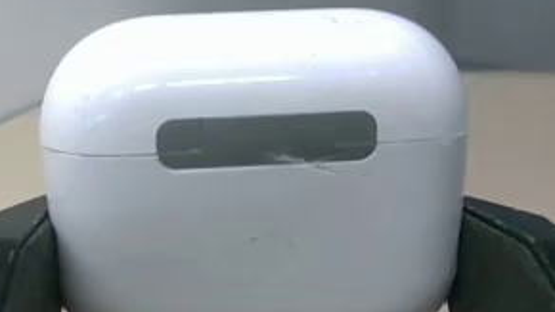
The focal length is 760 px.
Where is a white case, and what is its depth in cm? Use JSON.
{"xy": [255, 167], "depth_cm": 8.3}
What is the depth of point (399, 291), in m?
0.087
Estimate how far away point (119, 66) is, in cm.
8.3
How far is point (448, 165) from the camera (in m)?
0.085
